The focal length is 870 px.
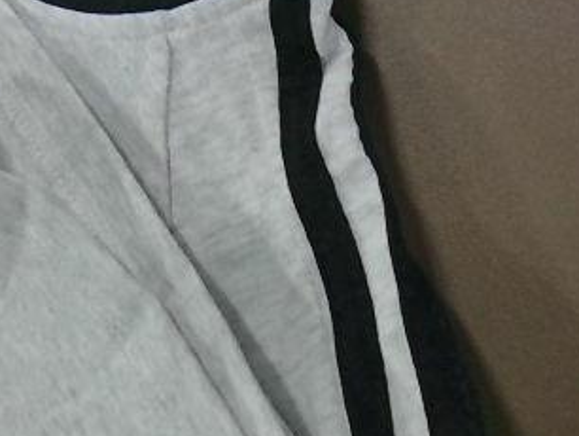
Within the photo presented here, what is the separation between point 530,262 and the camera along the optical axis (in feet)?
0.621

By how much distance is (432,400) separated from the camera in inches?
7.34

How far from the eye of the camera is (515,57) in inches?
7.70

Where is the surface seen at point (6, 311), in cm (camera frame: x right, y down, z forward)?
(-7.8, 2.6, 24.5)

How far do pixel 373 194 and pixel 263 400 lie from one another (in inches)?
2.20

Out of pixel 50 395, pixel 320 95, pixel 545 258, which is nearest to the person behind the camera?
pixel 545 258

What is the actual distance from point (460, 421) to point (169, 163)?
0.326 ft

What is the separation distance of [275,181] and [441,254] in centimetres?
4.5

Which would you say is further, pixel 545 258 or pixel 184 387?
pixel 184 387

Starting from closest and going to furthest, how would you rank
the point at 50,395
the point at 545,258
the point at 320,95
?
1. the point at 545,258
2. the point at 320,95
3. the point at 50,395

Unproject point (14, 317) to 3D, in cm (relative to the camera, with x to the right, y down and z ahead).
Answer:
(-7.5, 2.7, 24.3)

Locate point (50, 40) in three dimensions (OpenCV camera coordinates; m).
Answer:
(-0.066, -0.048, 0.248)

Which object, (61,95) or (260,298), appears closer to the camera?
(260,298)

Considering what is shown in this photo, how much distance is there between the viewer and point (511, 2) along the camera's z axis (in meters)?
0.197

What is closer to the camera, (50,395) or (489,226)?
(489,226)

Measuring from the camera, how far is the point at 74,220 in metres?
0.237

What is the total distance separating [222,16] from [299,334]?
8.3 centimetres

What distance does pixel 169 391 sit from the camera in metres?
0.221

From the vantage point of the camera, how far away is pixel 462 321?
0.637 feet

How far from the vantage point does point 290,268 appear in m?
0.211

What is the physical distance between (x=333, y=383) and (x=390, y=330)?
20 millimetres

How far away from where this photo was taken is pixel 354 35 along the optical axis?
0.212 m
